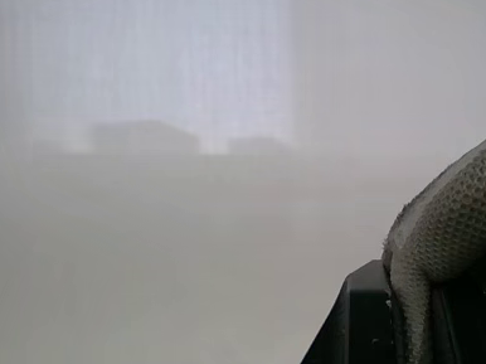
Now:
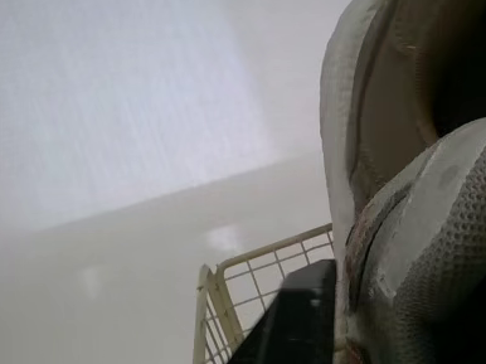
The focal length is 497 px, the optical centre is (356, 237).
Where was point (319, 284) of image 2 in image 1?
on the gripper
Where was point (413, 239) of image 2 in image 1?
moved
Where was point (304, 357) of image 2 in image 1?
on the gripper
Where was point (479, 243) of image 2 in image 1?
on the gripper
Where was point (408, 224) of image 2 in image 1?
moved
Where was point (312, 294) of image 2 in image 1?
on the gripper
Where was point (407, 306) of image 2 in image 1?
on the gripper
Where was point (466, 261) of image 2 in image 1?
on the gripper
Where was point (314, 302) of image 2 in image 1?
on the gripper
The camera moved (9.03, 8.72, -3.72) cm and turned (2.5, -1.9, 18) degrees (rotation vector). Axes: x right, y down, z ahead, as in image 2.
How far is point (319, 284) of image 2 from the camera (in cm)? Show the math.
Match in image 1: it moves with the camera, so can't triangulate
Estimated depth ≈ 8.5 cm
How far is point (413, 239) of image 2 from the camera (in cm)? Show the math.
Match in image 1: it moved, so can't triangulate
Estimated depth ≈ 7.5 cm
